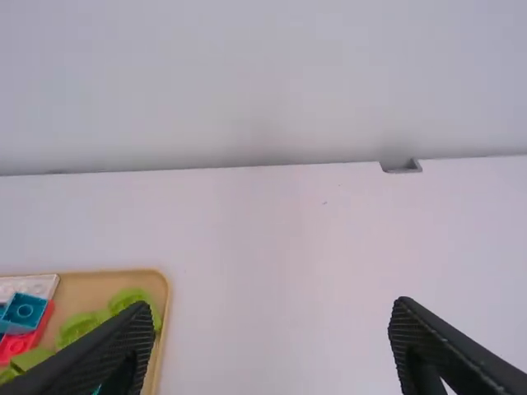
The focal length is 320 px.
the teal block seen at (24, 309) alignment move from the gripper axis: Left 25.6 cm and down 17.4 cm.
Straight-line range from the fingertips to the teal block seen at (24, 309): 35.6 cm.
